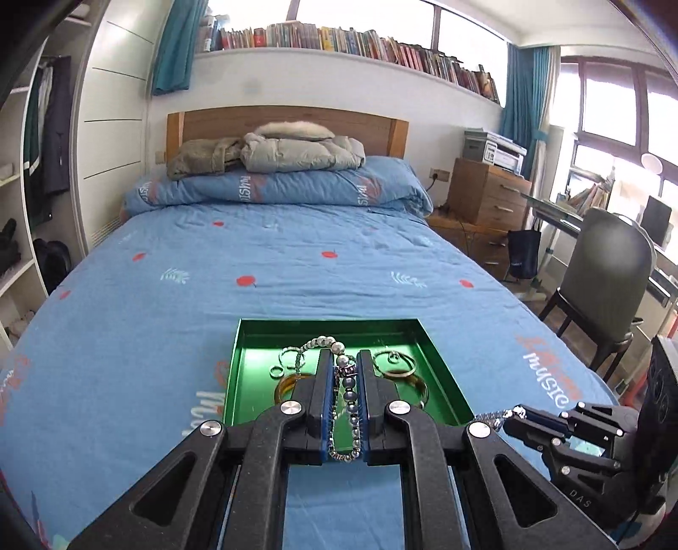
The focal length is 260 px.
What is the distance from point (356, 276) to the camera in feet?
2.051

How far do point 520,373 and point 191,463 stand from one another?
0.506m

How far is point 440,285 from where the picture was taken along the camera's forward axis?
2.117 ft

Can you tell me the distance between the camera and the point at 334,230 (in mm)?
886

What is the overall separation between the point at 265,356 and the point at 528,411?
33.9 centimetres

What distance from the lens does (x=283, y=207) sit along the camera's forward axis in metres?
1.082

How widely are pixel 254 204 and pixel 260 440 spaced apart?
3.827 feet

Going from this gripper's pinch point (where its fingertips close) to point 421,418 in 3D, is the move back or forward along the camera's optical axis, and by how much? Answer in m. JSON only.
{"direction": "back", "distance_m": 0.051}

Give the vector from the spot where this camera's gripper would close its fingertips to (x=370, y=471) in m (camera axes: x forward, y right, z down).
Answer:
(0.105, 0.029, 0.168)

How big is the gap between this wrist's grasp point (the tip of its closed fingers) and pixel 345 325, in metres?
0.293

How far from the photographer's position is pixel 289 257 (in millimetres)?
669

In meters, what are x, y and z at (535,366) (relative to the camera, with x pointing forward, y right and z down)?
(0.399, 0.378, 0.155)

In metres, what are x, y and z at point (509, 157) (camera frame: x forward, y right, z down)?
(1.425, 1.181, -0.939)

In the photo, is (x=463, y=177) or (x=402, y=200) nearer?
(x=402, y=200)

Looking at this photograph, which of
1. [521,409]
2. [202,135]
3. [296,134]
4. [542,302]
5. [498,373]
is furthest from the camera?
[542,302]

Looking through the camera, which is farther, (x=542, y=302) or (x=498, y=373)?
(x=542, y=302)

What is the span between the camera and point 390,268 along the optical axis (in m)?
0.684

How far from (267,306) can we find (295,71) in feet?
5.114

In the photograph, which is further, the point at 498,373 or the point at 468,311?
the point at 468,311

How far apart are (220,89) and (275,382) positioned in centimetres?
173.0

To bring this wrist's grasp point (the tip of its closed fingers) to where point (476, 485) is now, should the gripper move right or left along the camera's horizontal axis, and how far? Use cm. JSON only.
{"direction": "right", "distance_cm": 3.7}

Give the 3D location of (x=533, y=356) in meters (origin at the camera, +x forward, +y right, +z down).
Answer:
(0.427, 0.393, 0.141)

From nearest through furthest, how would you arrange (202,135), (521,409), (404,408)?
(404,408) < (521,409) < (202,135)

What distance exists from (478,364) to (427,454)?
0.410 m

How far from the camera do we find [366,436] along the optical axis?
7.8 centimetres

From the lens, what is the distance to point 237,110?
121.2 cm

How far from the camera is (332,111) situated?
1.334 m
